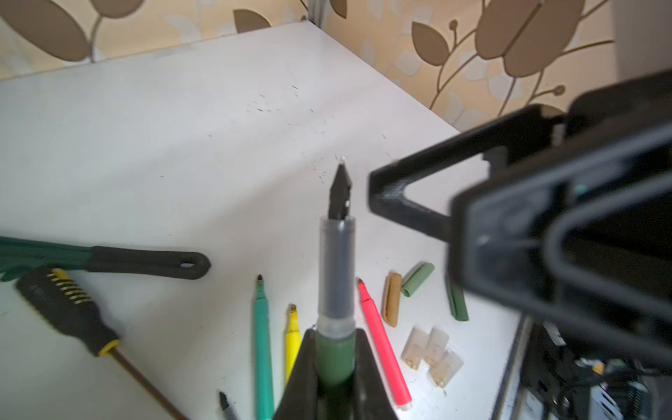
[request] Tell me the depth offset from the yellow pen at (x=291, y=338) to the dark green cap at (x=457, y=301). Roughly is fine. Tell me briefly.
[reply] Just about 0.06 metres.
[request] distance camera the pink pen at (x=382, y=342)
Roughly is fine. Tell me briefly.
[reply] The pink pen at (x=382, y=342) sits about 0.24 metres away.
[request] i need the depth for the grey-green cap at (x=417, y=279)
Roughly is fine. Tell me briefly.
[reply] Roughly 0.29 metres.
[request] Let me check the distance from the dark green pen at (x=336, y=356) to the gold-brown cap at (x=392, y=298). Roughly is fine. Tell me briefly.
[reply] 0.23 metres
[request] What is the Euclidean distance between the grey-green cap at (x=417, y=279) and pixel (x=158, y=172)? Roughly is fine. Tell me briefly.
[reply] My estimate is 0.35 metres.
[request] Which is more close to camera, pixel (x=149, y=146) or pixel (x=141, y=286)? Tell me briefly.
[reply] Pixel (x=141, y=286) is nearer.
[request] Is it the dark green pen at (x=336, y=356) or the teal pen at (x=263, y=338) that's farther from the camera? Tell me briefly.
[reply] Probably the teal pen.
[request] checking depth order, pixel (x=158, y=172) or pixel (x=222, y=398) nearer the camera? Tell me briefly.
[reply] Going with pixel (x=222, y=398).
